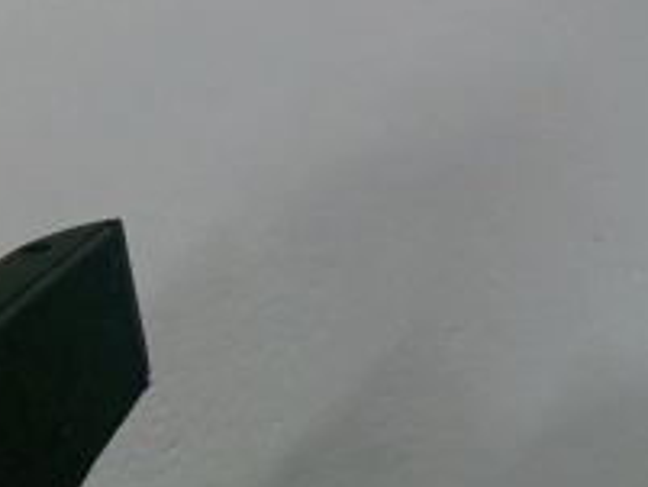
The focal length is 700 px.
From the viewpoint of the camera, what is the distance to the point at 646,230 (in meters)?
0.129

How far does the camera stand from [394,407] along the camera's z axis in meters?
0.127

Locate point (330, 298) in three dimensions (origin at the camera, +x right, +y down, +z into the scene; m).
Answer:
(0.002, 0.011, 0.143)

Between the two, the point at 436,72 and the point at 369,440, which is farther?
the point at 436,72

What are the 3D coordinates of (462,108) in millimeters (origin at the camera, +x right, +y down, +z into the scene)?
(32, -31, 157)

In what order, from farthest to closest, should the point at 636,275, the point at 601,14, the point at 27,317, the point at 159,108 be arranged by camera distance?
the point at 159,108, the point at 601,14, the point at 636,275, the point at 27,317

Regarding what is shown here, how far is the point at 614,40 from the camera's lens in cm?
15.5

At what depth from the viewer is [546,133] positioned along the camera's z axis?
0.147 metres

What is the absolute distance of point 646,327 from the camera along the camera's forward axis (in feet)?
0.394

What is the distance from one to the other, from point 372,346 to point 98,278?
61mm

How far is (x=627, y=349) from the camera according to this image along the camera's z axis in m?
0.119

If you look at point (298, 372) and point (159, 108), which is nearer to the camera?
point (298, 372)

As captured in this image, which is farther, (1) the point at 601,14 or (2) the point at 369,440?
(1) the point at 601,14

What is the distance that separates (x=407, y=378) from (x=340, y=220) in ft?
0.129

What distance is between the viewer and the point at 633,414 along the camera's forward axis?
114mm

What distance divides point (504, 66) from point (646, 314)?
0.225ft

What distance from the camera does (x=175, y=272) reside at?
0.157 metres

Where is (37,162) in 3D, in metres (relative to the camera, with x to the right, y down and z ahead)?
(-0.070, -0.020, 0.187)

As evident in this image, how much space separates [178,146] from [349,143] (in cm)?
4.3

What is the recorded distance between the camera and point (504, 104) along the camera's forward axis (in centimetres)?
15.4

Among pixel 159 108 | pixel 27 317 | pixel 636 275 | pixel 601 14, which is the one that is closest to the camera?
pixel 27 317

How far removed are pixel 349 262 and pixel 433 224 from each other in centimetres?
1.9

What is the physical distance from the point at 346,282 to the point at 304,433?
0.031m
